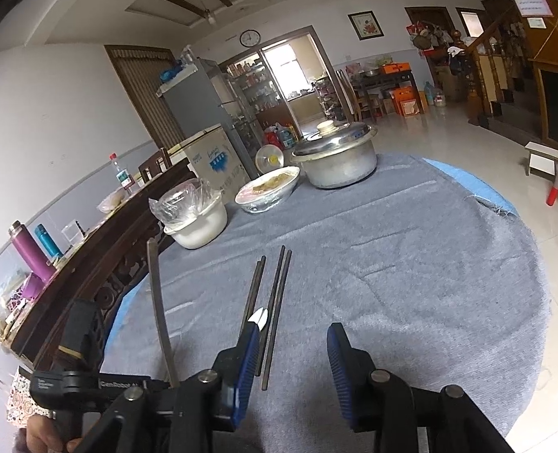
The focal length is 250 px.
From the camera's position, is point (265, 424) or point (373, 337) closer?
point (265, 424)

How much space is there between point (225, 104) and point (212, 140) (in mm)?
902

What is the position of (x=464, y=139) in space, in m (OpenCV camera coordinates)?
(1.845, -0.976, 1.936)

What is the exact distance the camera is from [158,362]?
0.33m

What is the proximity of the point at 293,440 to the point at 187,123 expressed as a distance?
326.7 cm

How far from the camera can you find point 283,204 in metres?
0.61

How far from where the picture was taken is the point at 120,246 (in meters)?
0.62

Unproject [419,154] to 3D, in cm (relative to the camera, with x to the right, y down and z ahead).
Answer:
(126.3, -70.4, 199.2)

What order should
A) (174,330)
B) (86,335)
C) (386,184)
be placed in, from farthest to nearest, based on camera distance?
(386,184) > (174,330) > (86,335)

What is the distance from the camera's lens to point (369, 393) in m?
0.06

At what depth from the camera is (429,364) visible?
174 millimetres

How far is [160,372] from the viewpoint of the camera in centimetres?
30.9

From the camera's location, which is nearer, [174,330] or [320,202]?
[174,330]

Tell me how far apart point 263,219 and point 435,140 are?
242.8 centimetres

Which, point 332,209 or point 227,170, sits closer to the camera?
point 332,209

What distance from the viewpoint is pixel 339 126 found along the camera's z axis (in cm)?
54.5

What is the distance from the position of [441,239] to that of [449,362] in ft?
0.60

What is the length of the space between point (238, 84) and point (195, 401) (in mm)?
4865

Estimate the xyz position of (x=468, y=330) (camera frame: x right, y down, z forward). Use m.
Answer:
(0.186, 0.095, 0.179)

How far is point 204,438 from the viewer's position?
4.6 cm

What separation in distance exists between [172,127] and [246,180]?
1218mm

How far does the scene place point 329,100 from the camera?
4398 millimetres

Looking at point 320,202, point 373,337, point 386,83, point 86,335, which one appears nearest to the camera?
point 86,335
